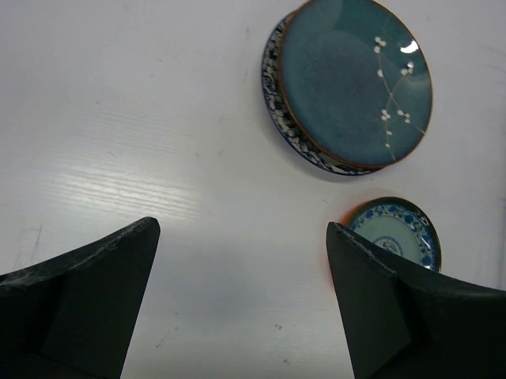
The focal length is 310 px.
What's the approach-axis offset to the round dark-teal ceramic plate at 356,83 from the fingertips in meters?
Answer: About 0.266 m
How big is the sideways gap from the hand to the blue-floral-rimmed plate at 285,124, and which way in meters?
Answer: 0.041 m right
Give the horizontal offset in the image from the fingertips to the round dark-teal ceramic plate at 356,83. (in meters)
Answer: 0.131 m right
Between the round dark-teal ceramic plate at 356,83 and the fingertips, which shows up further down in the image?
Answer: The fingertips
